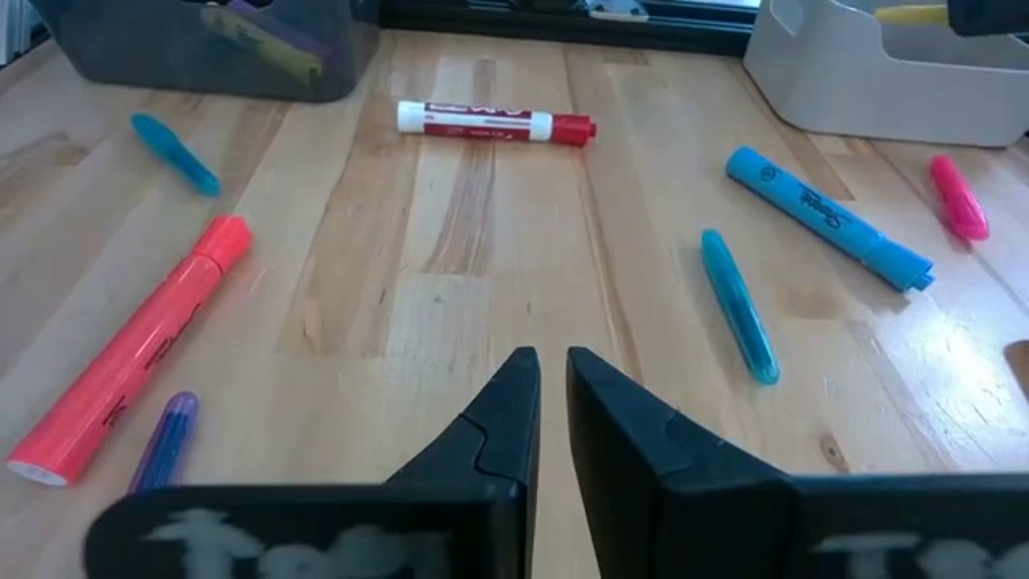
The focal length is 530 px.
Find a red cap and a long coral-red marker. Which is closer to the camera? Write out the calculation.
Red cap: at (573, 129), depth ~ 32.0 cm
Long coral-red marker: at (134, 349), depth ~ 18.7 cm
Comparison: 18.7 < 32.0
Closer: long coral-red marker
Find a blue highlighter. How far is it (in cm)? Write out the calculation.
Pixel: (828, 217)
Endpoints: (728, 158), (928, 284)
Span in the image = sqrt((928 - 728)**2 + (284 - 158)**2) = 236 px
Real span ~ 12.0 cm
Depth = focal length * real span / span in the image = 530 * 12.0 / 236 = 26.9 cm
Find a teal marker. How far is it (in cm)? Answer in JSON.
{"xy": [738, 303], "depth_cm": 23.5}
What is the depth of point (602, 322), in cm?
23.1
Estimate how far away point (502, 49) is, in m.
0.425
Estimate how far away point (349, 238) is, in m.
0.255
